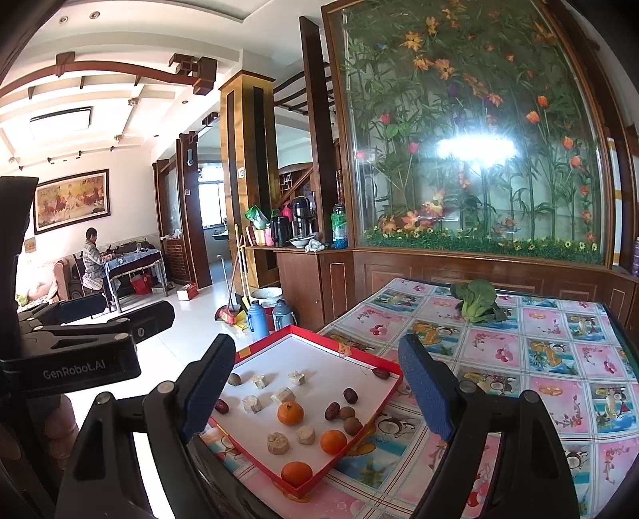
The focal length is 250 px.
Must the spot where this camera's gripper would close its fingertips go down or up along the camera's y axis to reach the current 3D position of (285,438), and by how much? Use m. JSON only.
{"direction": "down", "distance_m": 0.171}

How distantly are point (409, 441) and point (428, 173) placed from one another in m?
1.45

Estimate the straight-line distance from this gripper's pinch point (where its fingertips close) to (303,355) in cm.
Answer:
34.4

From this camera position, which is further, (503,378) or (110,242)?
(110,242)

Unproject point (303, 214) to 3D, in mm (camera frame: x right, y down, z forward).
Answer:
(-108, -460, 2014)

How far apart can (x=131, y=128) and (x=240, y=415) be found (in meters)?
4.75

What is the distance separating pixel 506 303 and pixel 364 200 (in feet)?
4.09

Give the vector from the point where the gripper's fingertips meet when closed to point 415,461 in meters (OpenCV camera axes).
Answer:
(0.116, 0.192, 0.079)

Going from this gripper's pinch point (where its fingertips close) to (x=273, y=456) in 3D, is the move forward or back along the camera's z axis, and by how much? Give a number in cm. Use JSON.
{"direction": "forward", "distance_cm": 10.4}

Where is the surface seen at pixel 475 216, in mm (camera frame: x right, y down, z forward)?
(935, -317, 1208)

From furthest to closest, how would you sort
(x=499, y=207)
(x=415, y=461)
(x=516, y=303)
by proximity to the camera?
1. (x=499, y=207)
2. (x=516, y=303)
3. (x=415, y=461)

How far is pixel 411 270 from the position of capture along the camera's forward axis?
1.45 m

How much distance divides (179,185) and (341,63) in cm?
301.2

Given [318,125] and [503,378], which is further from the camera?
[318,125]

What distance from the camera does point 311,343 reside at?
481 millimetres

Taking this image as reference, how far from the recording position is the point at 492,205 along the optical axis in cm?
112.6

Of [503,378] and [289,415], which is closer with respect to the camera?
[289,415]

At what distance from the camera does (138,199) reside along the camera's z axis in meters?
3.80

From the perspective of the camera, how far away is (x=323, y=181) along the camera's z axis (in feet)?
5.66

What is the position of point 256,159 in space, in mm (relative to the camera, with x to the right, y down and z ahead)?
(-569, -1057, 2132)

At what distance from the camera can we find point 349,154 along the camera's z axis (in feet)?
5.12

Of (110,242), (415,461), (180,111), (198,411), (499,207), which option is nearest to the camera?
(198,411)

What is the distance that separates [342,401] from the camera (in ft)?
1.07

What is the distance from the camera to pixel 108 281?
2.58 metres

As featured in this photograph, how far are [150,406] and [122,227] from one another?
17.015ft

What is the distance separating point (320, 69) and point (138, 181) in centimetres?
420.4

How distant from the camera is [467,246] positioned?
4.135 feet
